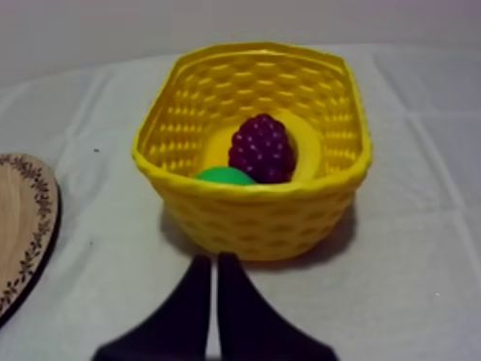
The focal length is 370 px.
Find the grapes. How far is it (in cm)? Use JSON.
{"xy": [262, 147], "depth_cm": 33.9}
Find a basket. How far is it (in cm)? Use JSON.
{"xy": [252, 220], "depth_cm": 25.3}
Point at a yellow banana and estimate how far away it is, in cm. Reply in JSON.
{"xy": [310, 145], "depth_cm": 36.6}
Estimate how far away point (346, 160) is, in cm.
31.6
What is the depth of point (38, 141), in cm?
47.4
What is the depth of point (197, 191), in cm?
23.8
